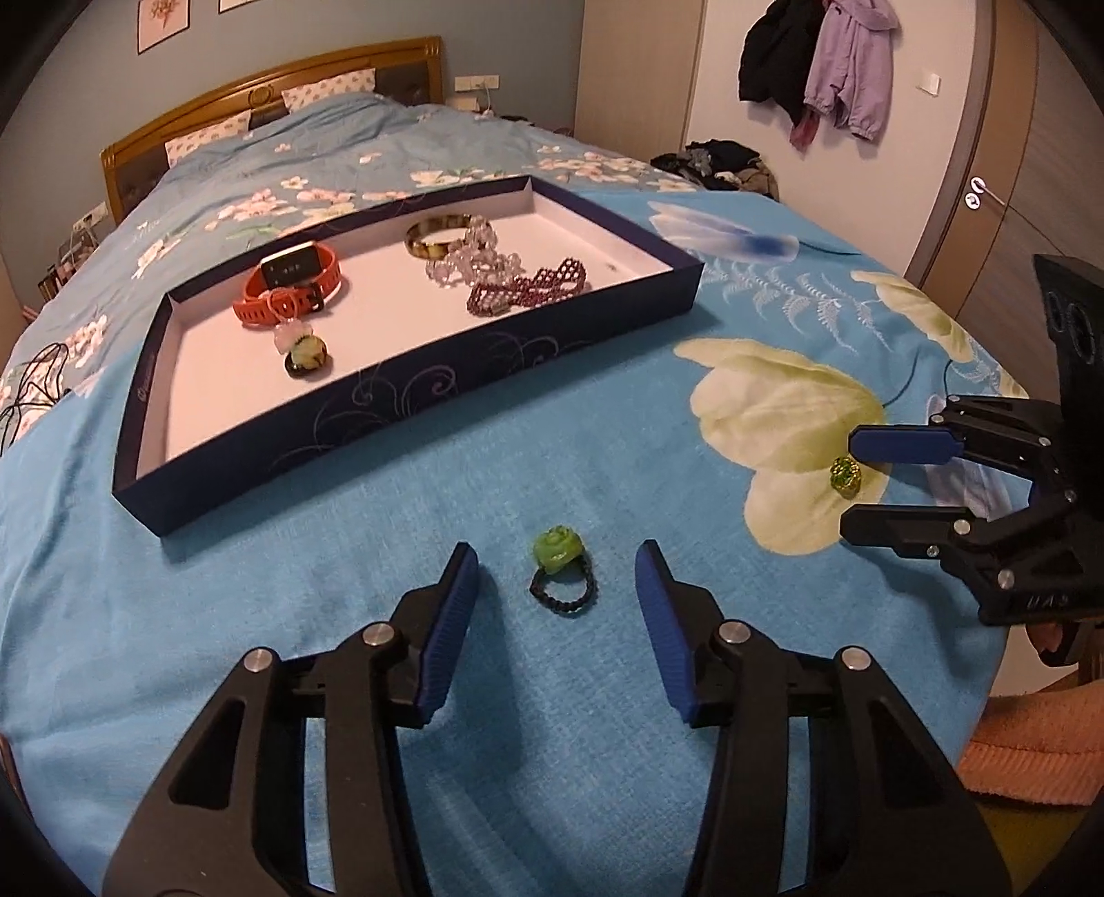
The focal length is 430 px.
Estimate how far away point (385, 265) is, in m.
0.243
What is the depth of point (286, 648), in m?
0.101
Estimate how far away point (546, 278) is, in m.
0.232
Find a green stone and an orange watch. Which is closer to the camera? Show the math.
Green stone: pixel (557, 546), depth ≈ 12.5 cm
Orange watch: pixel (285, 297), depth ≈ 19.0 cm
Comparison: 12.5 < 19.0
Answer: green stone
